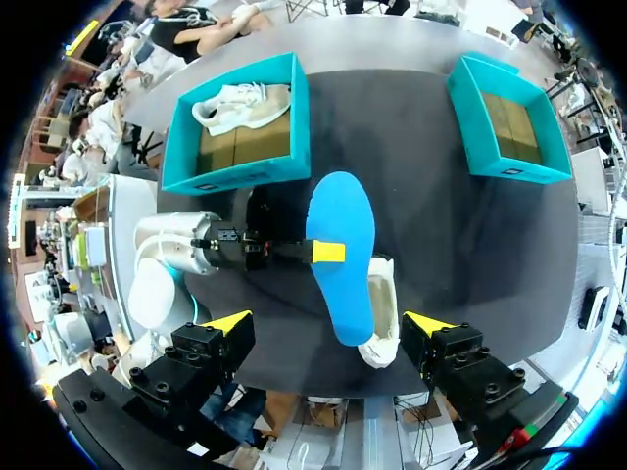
How far is it from pixel (367, 365) over to pixel (429, 122), in inches? Digits only. -> 26.4
Who is nearer to the camera, pixel (370, 106) or pixel (361, 266)? -> pixel (361, 266)
How far is pixel (493, 275) from me, looking through this camera, in inches? Digits only. -> 16.8
